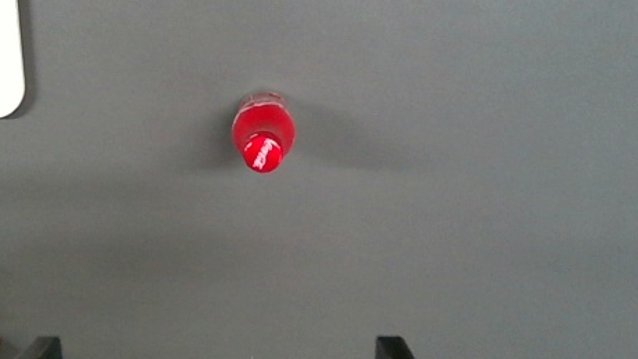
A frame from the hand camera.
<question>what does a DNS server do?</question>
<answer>It translates domain names into IP addresses so computers can find each other on a network.</answer>
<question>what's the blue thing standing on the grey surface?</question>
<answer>It's red, looks like a small bottle.</answer>
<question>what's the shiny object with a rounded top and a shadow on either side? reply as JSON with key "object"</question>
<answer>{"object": "small bottle"}</answer>
<question>Estimate how far from the lens the red cap @ (264,147) is.</question>
<answer>approx. 37.9 cm</answer>
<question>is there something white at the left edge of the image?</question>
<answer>Yes, part of a white object with a rounded corner is visible at the upper left edge.</answer>
